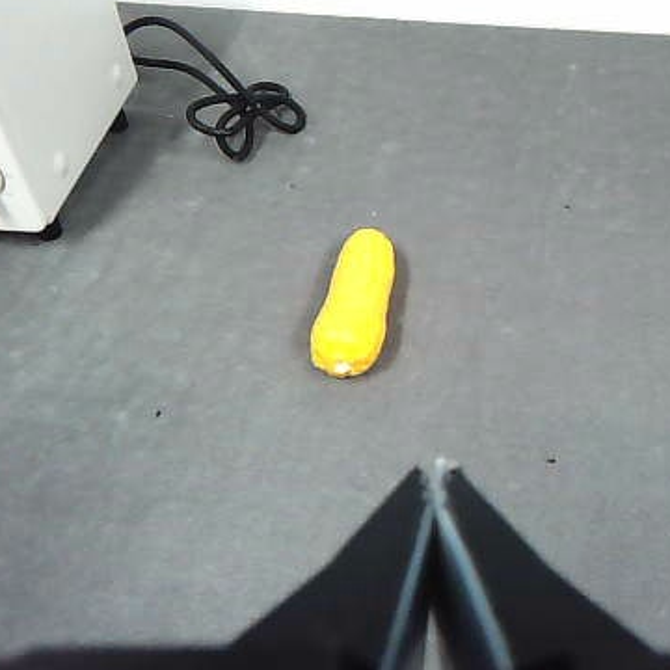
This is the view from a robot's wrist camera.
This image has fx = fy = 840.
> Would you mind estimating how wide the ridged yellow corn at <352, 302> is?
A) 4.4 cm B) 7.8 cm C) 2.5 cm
A)
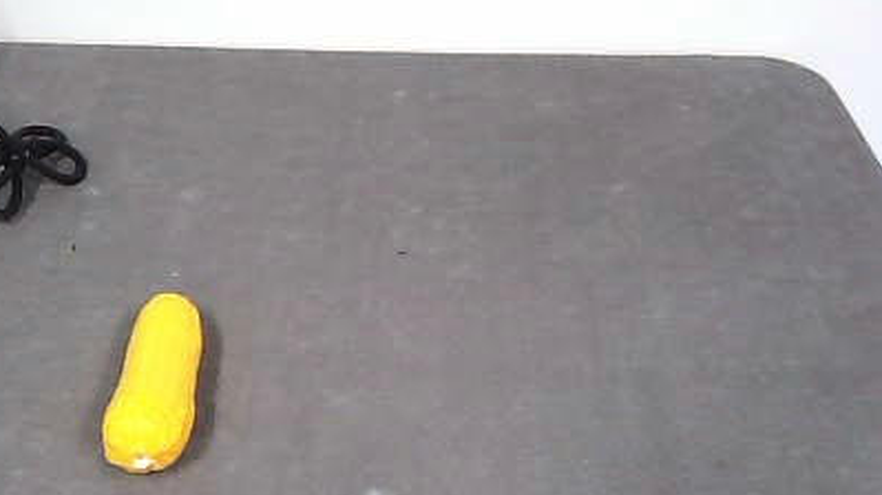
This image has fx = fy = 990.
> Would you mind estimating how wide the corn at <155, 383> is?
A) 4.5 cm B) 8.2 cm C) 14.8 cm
A)
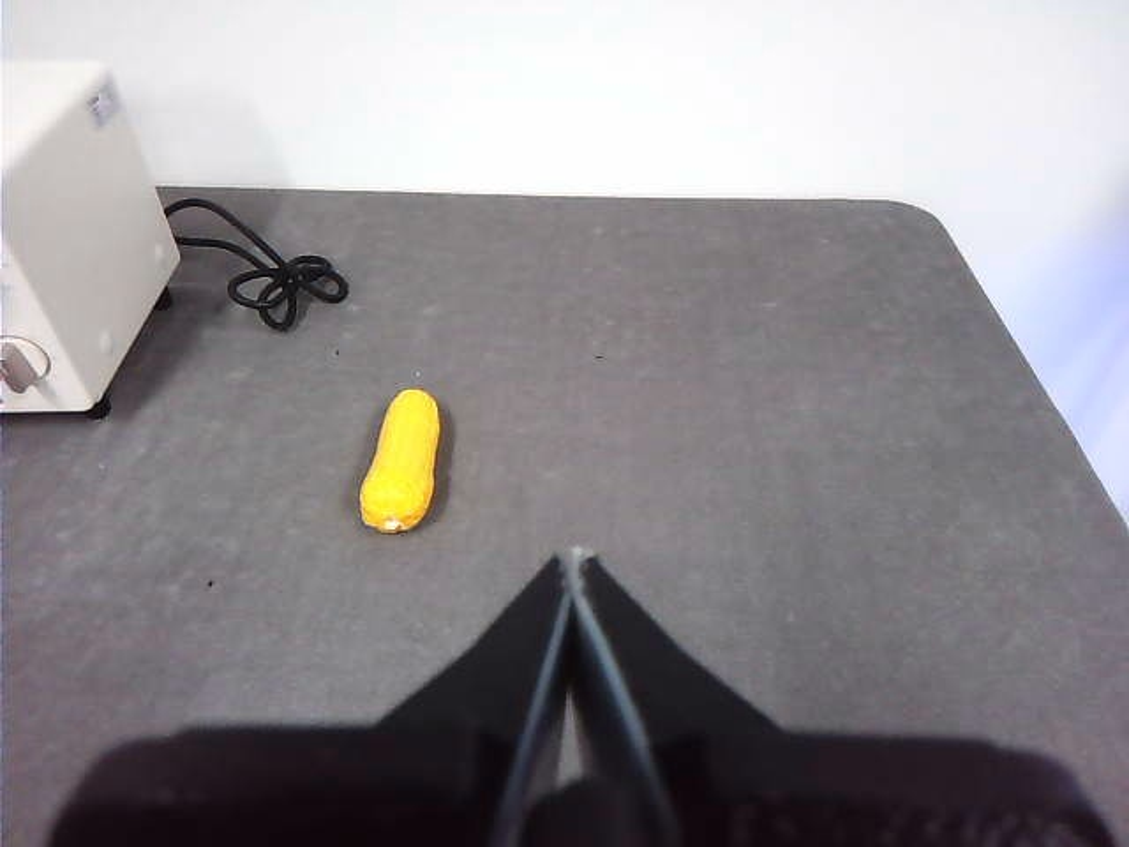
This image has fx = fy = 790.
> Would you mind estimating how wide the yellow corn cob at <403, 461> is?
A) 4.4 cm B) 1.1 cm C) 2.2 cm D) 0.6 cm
A)
